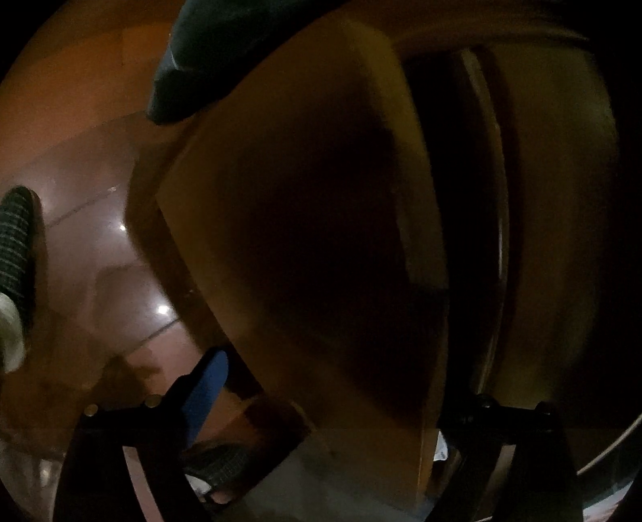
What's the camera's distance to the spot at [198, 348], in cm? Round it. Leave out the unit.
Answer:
11
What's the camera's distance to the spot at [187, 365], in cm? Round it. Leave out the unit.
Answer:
10
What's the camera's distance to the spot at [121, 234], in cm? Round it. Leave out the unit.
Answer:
8
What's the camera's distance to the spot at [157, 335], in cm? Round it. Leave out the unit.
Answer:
9
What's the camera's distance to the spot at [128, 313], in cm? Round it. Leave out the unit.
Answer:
8
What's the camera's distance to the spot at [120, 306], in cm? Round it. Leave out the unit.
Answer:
8
